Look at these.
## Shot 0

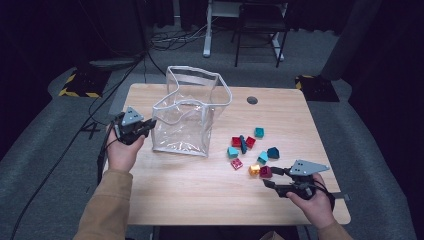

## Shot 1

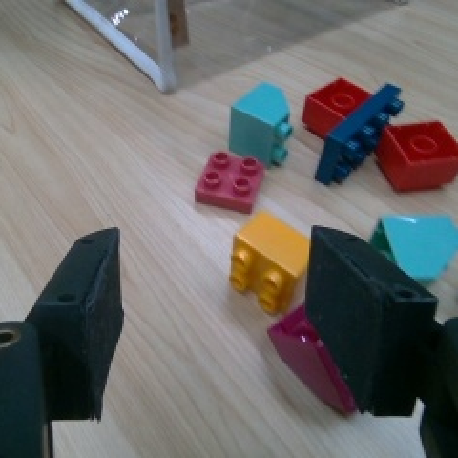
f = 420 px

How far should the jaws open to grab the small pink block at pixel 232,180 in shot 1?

3.2 centimeters

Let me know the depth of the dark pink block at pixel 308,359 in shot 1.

15.2 centimeters

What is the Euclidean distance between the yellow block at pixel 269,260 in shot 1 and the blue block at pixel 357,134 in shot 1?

9.6 centimeters

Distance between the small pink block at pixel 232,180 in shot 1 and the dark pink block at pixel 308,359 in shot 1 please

10.5 centimeters

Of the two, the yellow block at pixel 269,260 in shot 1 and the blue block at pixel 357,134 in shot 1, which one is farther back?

The blue block

